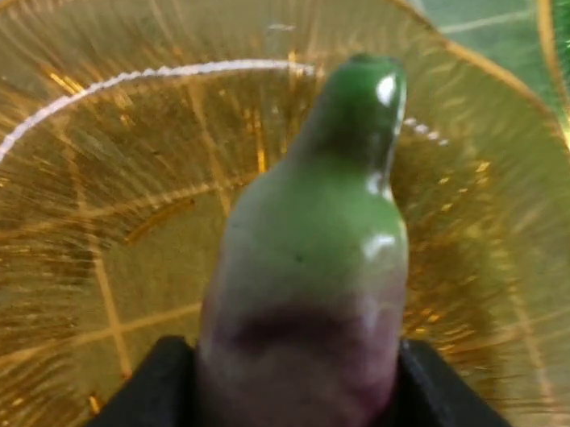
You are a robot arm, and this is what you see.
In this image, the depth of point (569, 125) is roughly 25 centimetres.
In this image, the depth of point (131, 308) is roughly 25 centimetres.
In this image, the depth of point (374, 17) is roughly 25 centimetres.
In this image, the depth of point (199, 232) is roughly 26 centimetres.
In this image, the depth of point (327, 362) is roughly 9 centimetres.
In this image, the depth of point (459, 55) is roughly 25 centimetres.
